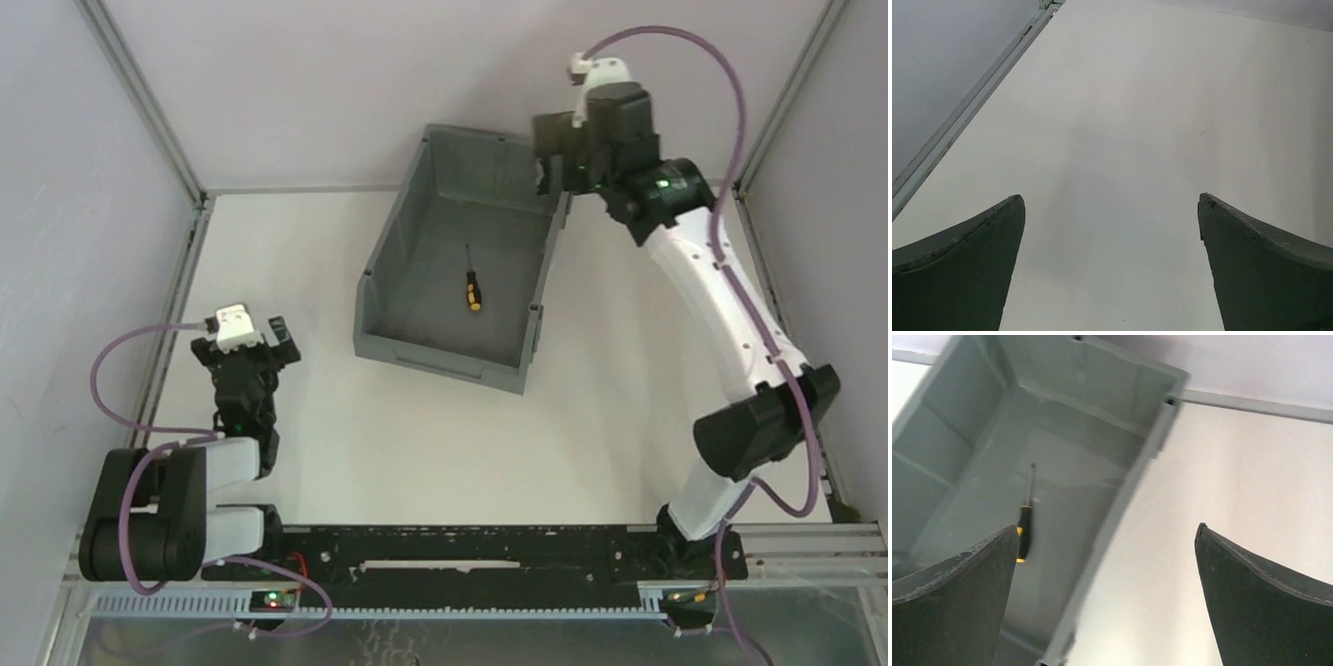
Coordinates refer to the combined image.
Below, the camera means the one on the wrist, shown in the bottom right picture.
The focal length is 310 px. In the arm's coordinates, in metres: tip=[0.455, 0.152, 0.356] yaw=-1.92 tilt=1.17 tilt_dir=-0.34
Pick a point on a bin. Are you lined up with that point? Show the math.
Bin: at (895, 484)
Where the gripper would land if lowered straight down: (1111, 570)
Gap right in the image ≈ -0.267 m
Gap up in the image ≈ 0.096 m
Image right, in the arm's axes = (cos(yaw), sin(yaw)) = (cos(-1.92), sin(-1.92)) = (-0.342, -0.940)
Image up, in the arm's axes = (-sin(yaw), cos(yaw)) = (0.940, -0.342)
Move = gap right × image right + gap up × image up = -0.267 × (-0.342, -0.940) + 0.096 × (0.940, -0.342) = (0.182, 0.218) m
New position = tip + move = (0.455, 0.152) + (0.182, 0.218) = (0.637, 0.370) m
Length of the move = √(0.182² + 0.218²) = 0.284 m
Lined up (within 0.02 m)? 0.284 ≥ 0.02, so no
